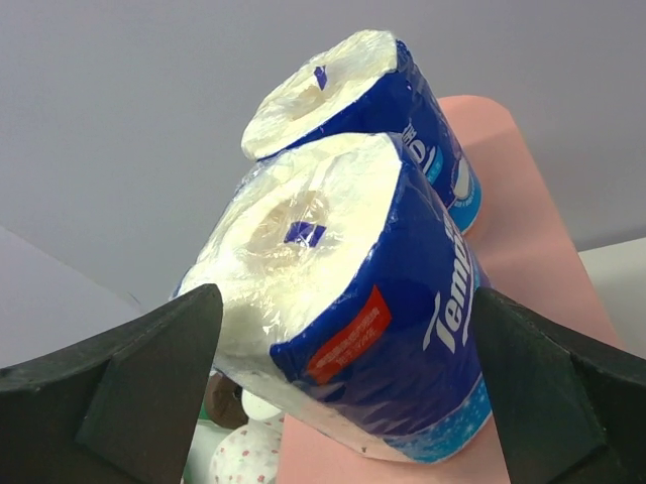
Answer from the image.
the roll at <358, 91> left-right offset from the fingertips (centimetres): 0.5 right
the roll at <358, 91> along-axis offset from fingertips (centimetres): 10.3
